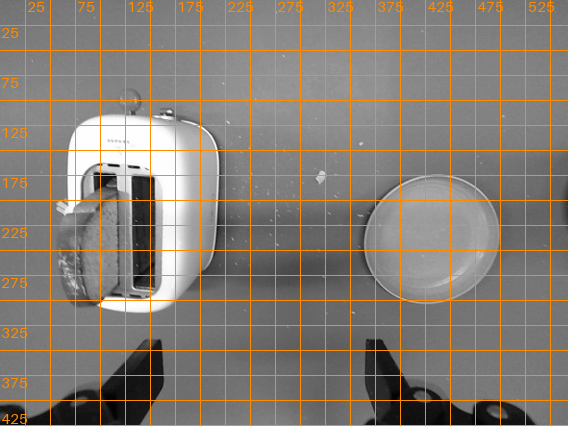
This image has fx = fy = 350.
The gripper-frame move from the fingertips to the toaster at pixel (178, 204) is 10.6 cm left, 5.7 cm up and 21.1 cm forward.
